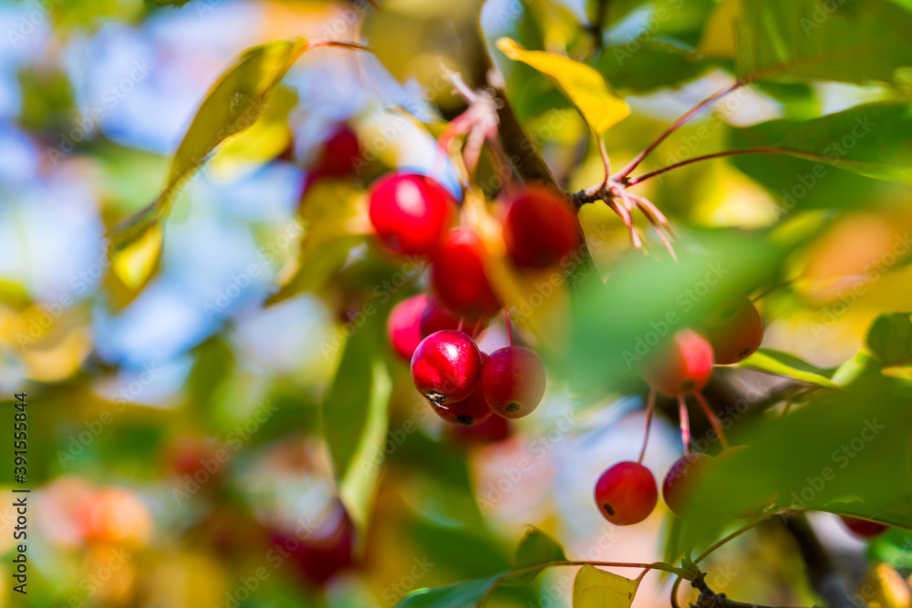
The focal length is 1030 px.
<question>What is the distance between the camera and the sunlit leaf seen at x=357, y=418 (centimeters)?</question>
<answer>22.4</answer>
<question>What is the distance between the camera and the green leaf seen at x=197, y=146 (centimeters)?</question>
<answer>17.6</answer>
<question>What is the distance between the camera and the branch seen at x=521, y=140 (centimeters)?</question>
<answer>18.5</answer>
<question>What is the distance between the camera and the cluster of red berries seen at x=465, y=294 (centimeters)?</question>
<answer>17.9</answer>
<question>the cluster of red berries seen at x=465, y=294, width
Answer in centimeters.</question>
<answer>3.3</answer>
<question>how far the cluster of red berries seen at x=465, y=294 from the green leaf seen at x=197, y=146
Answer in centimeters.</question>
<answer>5.3</answer>
